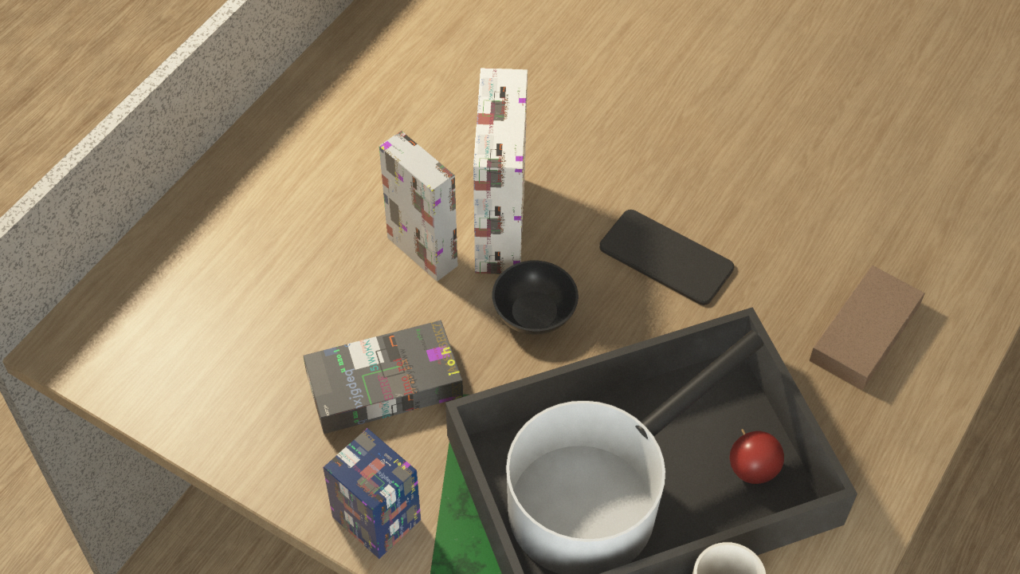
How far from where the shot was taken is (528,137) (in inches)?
78.94

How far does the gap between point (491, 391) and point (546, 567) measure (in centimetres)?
20.3

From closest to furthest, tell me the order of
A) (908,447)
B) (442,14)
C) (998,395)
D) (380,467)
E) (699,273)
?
(380,467), (908,447), (699,273), (442,14), (998,395)

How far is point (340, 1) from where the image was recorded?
6.955 feet

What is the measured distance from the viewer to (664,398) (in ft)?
5.80

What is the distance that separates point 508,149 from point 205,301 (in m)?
0.43

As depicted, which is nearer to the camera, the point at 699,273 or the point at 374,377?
the point at 374,377

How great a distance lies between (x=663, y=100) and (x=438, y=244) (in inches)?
16.87

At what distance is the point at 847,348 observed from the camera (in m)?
1.78

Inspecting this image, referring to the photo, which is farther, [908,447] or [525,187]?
[525,187]

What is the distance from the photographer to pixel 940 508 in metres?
2.39

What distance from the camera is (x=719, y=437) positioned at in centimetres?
173.9

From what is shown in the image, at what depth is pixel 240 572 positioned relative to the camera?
2.31 metres

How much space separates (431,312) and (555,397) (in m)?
0.20

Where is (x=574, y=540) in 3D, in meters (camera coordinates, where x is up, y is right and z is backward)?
(-0.263, 0.067, -1.558)

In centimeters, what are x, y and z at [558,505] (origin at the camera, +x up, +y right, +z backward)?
(-24.4, 5.4, -168.2)

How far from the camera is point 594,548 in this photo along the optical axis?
1.57m
